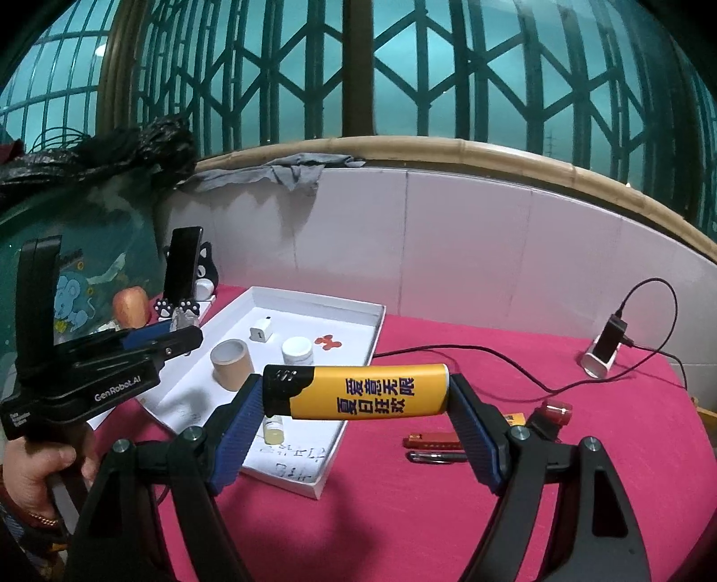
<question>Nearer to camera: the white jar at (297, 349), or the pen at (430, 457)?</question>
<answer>the pen</answer>
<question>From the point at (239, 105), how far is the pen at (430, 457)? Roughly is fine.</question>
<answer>0.88 meters</answer>
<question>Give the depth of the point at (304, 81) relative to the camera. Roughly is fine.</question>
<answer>0.52 meters</answer>
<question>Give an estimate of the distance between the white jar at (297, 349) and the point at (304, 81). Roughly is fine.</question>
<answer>0.65 meters</answer>
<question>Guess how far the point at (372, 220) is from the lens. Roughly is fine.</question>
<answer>0.43 meters</answer>
